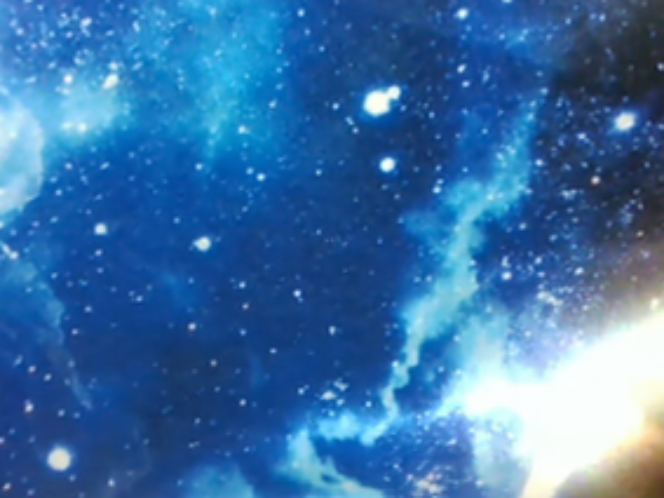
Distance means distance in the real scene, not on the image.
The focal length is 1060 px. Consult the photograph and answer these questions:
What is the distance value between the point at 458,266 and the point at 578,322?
39mm

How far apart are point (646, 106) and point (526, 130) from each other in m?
0.032

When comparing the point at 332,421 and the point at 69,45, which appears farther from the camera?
the point at 332,421

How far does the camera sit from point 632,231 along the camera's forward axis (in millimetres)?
314

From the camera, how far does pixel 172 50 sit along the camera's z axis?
29.3cm

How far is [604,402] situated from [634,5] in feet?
0.376

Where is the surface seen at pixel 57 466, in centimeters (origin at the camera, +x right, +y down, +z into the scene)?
(-8.0, 6.3, 33.0)

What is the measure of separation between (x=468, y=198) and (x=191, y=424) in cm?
10.3

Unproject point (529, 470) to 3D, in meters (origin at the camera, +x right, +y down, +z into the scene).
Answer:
(0.058, 0.066, 0.337)

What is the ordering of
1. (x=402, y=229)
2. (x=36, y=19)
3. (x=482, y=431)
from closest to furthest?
1. (x=36, y=19)
2. (x=402, y=229)
3. (x=482, y=431)

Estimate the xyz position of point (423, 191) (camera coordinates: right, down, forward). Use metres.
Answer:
(0.025, -0.016, 0.308)

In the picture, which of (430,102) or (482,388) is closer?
(430,102)

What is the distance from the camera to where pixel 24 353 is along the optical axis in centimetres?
31.7

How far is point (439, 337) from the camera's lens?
323mm

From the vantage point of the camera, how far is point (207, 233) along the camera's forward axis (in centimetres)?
31.0

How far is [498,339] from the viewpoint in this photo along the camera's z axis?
324 mm

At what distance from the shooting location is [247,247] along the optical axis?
12.27 inches

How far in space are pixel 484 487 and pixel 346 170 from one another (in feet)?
0.349

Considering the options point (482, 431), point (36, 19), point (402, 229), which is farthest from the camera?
point (482, 431)

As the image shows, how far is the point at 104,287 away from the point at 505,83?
0.123 m

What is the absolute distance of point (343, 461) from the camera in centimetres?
33.4

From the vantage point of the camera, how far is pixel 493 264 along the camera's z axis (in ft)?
1.039

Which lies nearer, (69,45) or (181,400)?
(69,45)
